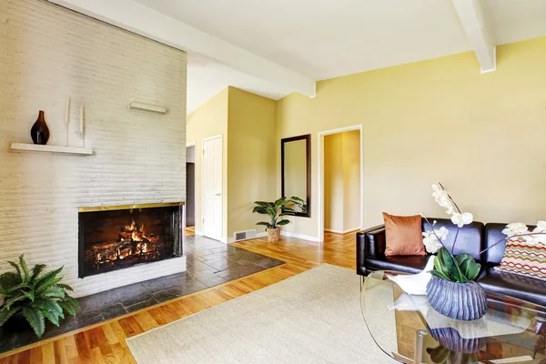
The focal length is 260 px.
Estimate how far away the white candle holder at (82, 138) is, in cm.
263.1
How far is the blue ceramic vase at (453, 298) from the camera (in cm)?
135.6
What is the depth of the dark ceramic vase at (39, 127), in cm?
233.6
